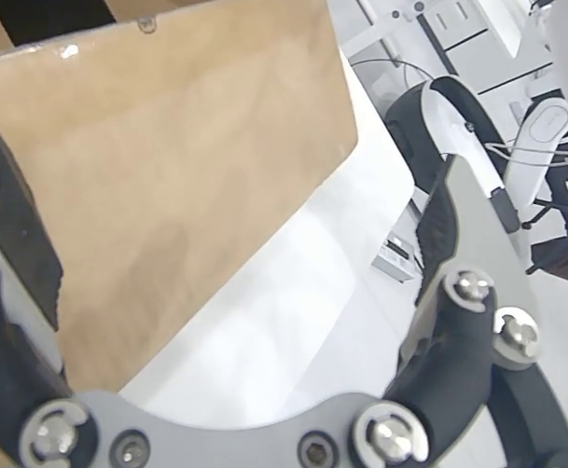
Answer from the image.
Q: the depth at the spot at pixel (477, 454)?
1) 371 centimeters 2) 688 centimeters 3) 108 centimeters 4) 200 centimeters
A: 4
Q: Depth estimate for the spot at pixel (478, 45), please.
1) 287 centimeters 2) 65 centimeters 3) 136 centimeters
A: 1
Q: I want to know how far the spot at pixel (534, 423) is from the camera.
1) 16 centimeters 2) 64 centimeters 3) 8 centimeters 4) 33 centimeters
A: 3
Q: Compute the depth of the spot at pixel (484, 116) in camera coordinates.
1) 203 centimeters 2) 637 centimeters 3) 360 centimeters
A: 1
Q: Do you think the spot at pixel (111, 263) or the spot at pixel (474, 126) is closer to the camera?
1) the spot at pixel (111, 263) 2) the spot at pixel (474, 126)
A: 1
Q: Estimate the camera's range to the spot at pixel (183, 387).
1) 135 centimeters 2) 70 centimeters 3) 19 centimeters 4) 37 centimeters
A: 4
